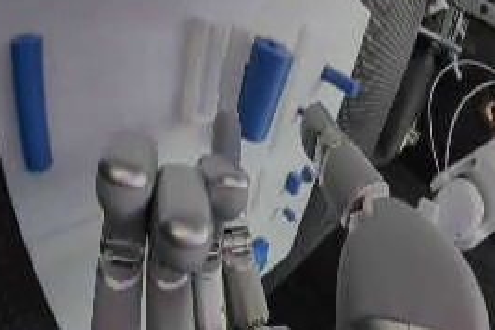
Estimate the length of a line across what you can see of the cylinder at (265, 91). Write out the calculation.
Physical size: about 2.8 cm
Edges: (242, 84), (281, 96)
Size in pixels = sqrt((281 - 242)^2 + (96 - 84)^2) = 41 px
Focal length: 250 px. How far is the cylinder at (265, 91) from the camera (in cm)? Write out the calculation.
Distance = focal length * physical size / size in pixels = 250 * 2.8 / 41 = 17.1 cm
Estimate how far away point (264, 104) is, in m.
0.173
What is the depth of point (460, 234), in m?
0.286
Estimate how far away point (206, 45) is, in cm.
15.0
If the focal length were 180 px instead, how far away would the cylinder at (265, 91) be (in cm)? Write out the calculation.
Distance = focal length * physical size / size in pixels = 180 * 2.8 / 41 = 12.3 cm
